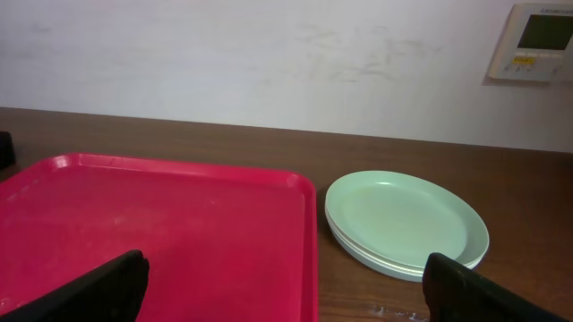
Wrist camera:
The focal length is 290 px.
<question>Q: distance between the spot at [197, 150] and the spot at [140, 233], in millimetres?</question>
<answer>211 mm</answer>
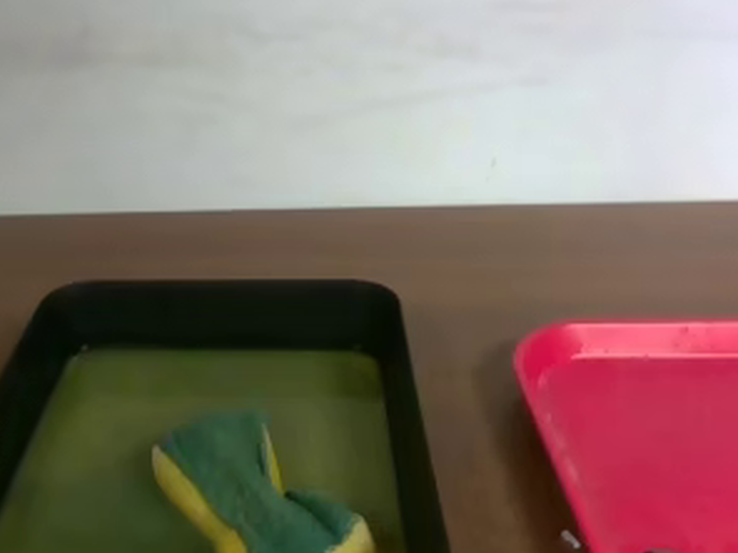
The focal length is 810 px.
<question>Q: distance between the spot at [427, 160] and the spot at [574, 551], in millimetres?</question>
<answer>350 mm</answer>
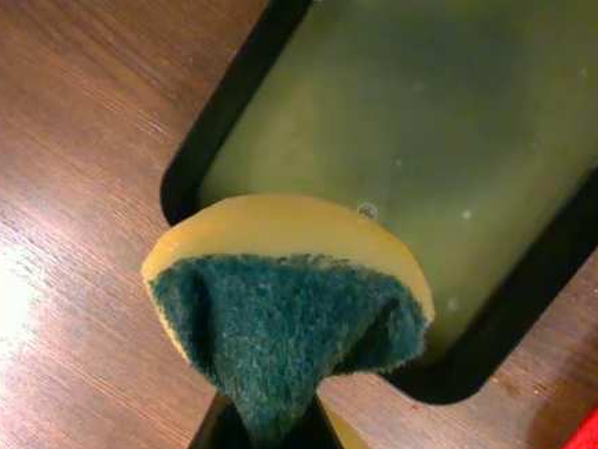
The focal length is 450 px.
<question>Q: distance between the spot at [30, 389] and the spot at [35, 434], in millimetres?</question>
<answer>32 mm</answer>
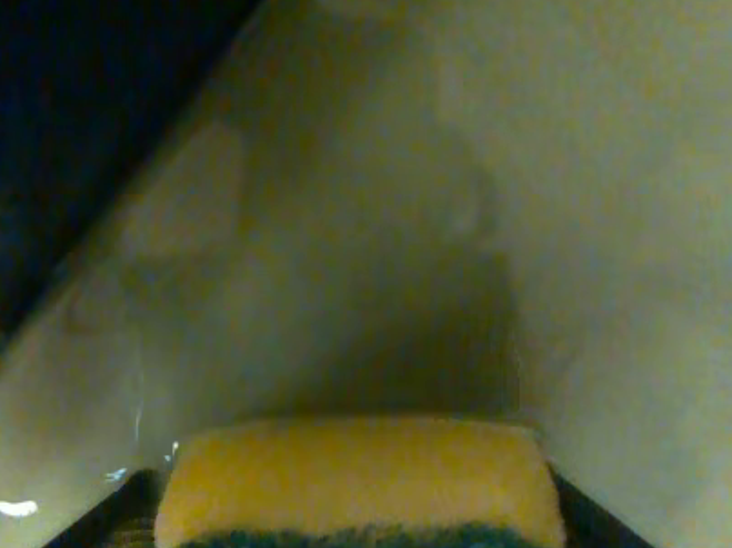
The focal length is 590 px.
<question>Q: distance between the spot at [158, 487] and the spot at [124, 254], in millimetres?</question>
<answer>36 mm</answer>
